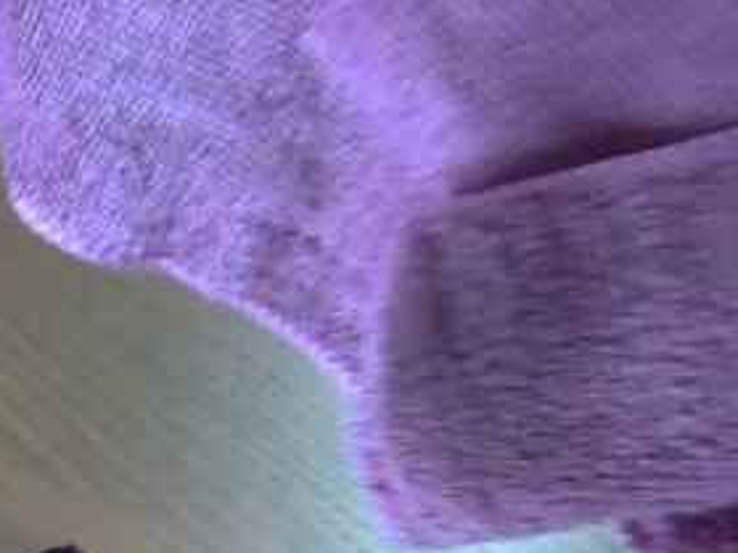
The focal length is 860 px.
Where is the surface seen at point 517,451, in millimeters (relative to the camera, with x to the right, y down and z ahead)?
(21, 24, 116)

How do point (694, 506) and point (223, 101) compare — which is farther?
point (223, 101)

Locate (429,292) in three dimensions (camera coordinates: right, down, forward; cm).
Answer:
(0.9, 0.2, 12.1)

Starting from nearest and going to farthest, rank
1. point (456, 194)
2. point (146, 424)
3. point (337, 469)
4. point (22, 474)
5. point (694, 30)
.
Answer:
point (694, 30)
point (456, 194)
point (337, 469)
point (146, 424)
point (22, 474)

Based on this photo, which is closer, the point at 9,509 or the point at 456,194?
the point at 456,194

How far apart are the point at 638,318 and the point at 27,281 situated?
0.161 meters

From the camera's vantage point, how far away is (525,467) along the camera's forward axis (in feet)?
0.381

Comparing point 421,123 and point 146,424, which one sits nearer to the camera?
point 421,123

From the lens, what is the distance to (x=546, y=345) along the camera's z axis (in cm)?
11.3

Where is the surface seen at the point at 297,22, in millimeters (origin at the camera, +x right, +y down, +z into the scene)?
(-10, -39, 135)

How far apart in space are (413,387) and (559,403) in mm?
21

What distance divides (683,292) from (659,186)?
0.045ft

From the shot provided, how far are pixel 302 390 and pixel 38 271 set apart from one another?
0.079 meters

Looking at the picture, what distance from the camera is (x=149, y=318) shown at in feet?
0.648

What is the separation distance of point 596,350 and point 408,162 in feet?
0.141

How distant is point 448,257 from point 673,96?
0.122 feet

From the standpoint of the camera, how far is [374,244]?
0.144 m

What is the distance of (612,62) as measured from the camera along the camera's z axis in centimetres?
11.3

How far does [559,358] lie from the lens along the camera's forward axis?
0.370 feet

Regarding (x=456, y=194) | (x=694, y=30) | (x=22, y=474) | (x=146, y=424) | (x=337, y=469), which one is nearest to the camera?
(x=694, y=30)

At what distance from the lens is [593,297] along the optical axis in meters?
0.110

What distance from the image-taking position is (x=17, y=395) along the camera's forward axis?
9.24 inches

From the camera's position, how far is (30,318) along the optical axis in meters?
0.222
